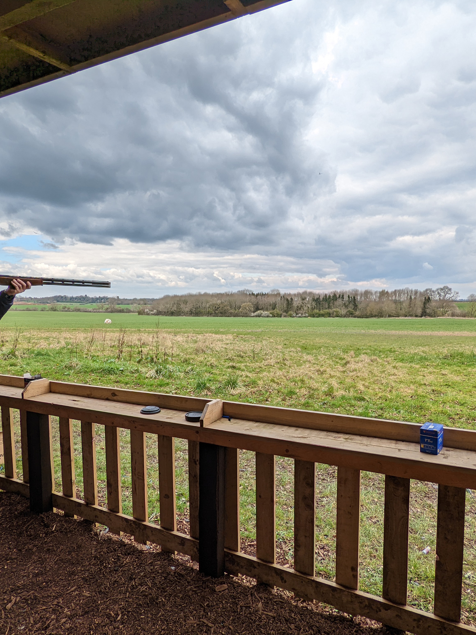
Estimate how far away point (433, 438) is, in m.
1.460
